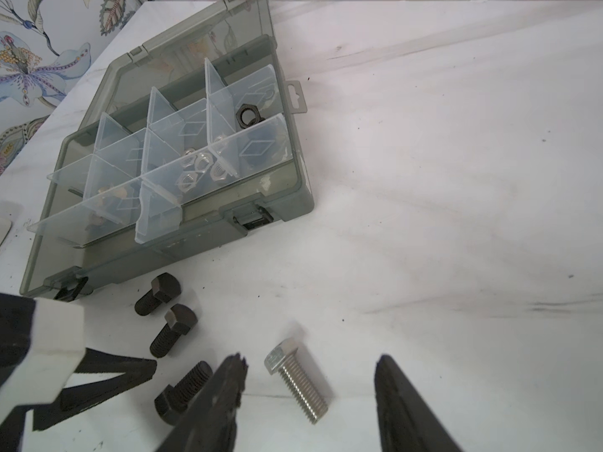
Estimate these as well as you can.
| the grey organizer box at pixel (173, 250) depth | 10.3 inches |
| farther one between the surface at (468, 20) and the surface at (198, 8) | the surface at (198, 8) |
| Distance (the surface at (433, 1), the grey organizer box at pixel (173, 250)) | 14.6 inches |
